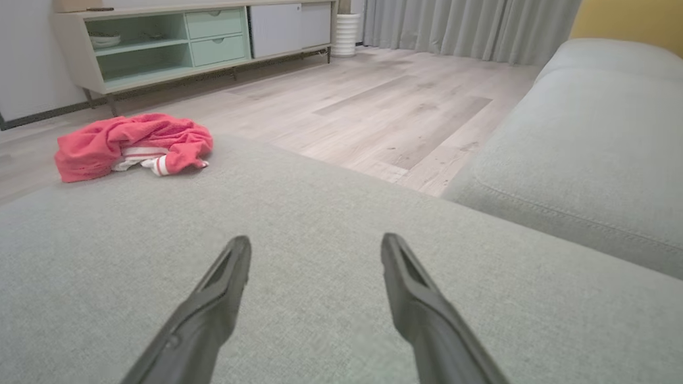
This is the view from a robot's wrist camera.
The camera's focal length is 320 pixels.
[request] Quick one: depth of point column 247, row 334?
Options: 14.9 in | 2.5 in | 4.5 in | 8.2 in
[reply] 8.2 in
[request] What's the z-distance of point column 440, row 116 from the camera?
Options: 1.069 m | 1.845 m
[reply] 1.845 m
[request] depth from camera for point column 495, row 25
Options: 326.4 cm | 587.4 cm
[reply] 326.4 cm
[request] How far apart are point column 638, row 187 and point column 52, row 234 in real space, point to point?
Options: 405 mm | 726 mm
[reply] 726 mm
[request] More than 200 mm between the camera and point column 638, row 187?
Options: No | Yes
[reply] Yes
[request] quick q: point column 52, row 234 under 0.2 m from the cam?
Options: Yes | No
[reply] No
